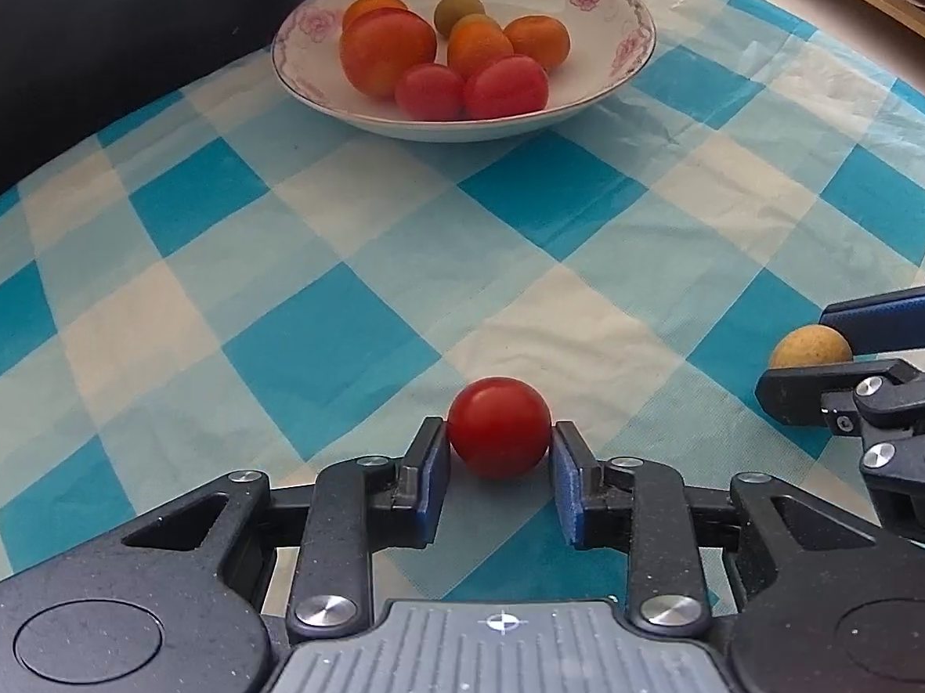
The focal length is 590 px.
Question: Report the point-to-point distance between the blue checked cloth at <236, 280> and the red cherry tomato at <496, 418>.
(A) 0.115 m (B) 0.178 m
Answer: (A)

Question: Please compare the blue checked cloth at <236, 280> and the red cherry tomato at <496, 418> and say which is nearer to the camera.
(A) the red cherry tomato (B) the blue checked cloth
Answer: (A)

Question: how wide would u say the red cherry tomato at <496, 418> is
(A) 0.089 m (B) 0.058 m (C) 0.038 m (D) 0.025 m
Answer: (D)

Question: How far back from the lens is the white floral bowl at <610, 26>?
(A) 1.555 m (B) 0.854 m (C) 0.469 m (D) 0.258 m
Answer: (D)

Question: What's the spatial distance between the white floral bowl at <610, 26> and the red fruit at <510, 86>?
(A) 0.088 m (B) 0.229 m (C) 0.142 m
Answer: (A)

